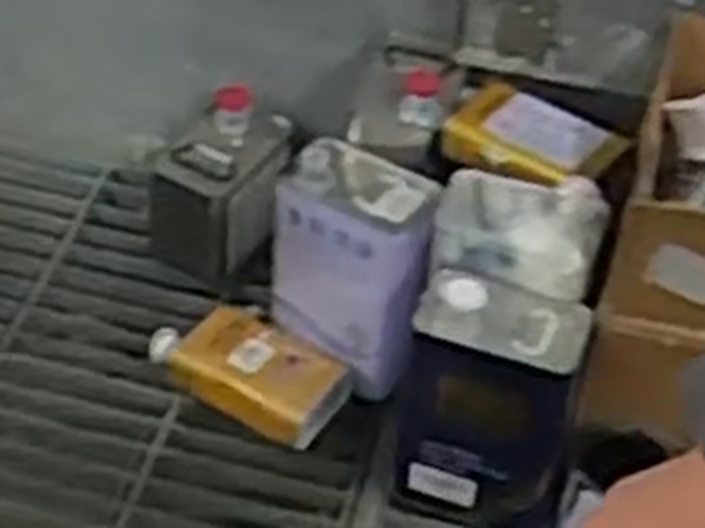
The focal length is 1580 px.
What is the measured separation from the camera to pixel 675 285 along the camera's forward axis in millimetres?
1464

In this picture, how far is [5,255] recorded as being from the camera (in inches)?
74.17

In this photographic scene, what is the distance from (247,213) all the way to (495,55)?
36.0cm

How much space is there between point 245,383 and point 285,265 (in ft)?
0.483

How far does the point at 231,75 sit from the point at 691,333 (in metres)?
0.681

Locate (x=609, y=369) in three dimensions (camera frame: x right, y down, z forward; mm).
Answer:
(250, 102, 1563)

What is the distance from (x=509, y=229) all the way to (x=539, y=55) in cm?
22.6

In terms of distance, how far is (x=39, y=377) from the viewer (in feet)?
5.771

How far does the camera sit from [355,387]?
173.9cm

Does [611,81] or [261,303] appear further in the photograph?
[261,303]

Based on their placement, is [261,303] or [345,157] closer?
[345,157]

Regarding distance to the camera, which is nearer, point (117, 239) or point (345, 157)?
point (345, 157)

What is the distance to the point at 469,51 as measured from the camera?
1.694 metres

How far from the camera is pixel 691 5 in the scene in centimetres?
156.6

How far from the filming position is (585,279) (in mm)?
1536

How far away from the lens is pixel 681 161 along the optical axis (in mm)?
1586

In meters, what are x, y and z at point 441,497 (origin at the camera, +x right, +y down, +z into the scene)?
(0.091, 0.240, 1.642)

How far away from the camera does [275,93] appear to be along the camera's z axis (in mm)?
1867

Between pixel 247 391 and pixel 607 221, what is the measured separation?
1.452 feet

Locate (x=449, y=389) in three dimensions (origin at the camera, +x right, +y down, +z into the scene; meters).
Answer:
(0.099, 0.128, 1.636)

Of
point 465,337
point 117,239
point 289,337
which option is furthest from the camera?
point 117,239

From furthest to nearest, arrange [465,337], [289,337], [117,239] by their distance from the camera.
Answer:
[117,239] > [289,337] > [465,337]

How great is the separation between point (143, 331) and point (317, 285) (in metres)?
0.253
